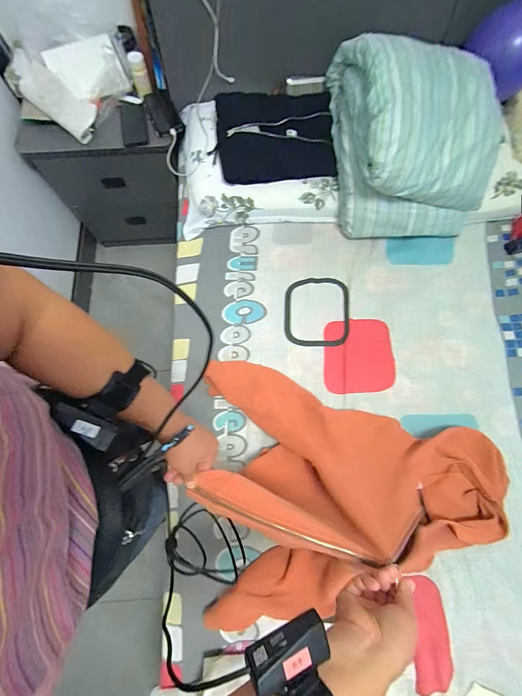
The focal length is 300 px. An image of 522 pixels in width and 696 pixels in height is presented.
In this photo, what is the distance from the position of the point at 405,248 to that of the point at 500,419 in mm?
512

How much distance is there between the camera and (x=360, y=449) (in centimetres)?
64.9

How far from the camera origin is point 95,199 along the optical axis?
118.0 centimetres

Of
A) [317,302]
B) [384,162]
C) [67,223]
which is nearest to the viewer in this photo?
[384,162]

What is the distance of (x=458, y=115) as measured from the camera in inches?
29.59

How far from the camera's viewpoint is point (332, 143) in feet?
2.839

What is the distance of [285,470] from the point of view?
0.665 metres

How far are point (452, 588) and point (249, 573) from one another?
1.451 feet

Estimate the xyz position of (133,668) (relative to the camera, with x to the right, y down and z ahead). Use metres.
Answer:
(-0.414, 1.044, 0.991)

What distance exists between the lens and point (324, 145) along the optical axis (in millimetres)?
863

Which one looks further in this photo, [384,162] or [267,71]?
[267,71]

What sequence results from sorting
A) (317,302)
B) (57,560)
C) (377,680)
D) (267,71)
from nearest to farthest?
(57,560) < (377,680) < (317,302) < (267,71)

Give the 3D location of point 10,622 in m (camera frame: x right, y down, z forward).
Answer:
(-0.142, 0.155, 0.172)

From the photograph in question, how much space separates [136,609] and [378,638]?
3.781 feet

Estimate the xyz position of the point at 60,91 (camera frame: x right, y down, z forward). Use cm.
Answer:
(-64.3, -82.5, 97.8)

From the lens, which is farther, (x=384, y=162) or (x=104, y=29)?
(x=104, y=29)

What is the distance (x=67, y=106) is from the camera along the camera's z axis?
98.2 cm

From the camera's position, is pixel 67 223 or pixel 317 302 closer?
pixel 317 302

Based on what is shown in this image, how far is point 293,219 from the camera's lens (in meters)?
0.892

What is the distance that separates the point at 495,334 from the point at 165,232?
1294 mm

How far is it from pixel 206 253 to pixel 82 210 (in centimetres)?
69.6

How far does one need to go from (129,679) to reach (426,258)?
159.2 cm

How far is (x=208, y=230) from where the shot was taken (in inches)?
35.41
